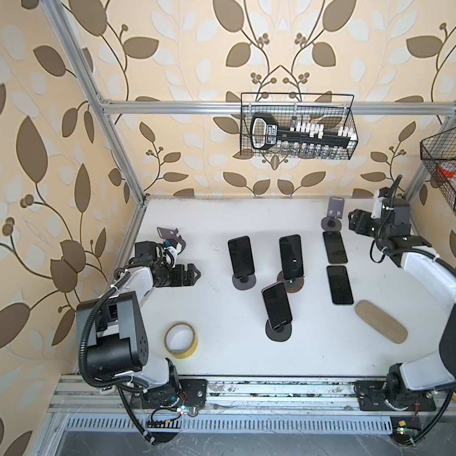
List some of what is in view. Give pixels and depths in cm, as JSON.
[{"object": "black smartphone", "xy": [335, 248], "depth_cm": 105.8}, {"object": "wooden base phone stand", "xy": [293, 285], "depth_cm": 96.4}, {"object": "black smartphone", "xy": [241, 247], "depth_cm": 87.5}, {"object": "black smartphone", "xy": [289, 245], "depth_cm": 88.0}, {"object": "black smartphone", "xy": [276, 303], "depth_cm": 78.4}, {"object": "clear bottle red cap", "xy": [446, 171], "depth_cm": 89.4}]
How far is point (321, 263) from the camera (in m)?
1.019
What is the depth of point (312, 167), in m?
1.143
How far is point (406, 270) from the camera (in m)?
0.618
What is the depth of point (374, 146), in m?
1.064
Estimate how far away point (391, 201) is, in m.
0.662
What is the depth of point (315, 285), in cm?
96.2
